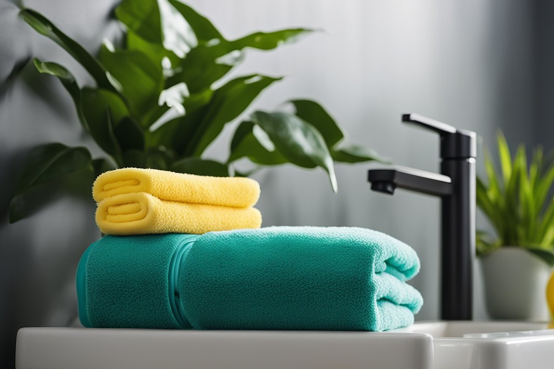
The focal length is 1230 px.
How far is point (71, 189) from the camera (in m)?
1.226
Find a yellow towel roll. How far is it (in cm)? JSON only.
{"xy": [169, 216], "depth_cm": 104.4}
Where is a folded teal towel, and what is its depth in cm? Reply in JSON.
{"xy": [249, 279], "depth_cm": 99.2}
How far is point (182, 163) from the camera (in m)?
1.232
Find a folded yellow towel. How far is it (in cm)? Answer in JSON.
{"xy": [178, 187], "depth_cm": 105.1}
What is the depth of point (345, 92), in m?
1.797
